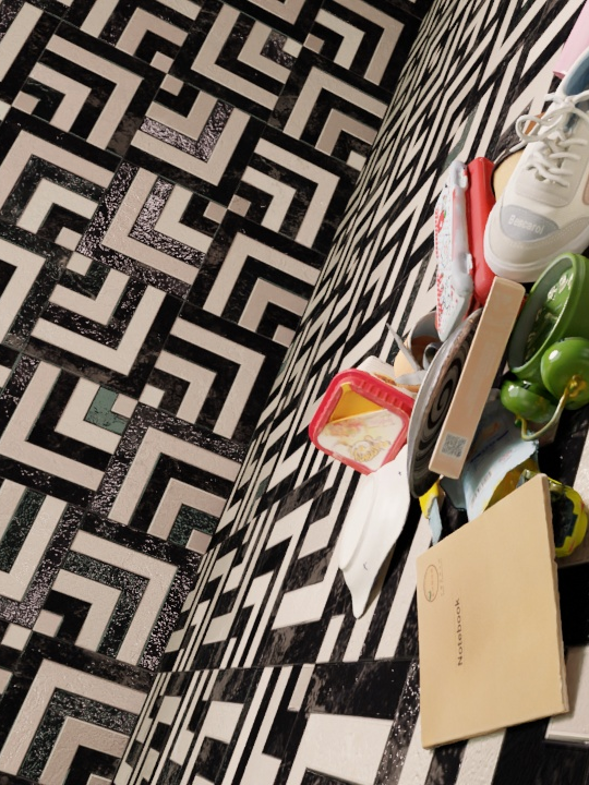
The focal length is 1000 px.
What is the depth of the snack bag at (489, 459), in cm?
82.8
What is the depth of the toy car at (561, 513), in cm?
67.9
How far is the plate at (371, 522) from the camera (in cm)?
109.7
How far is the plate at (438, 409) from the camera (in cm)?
87.8
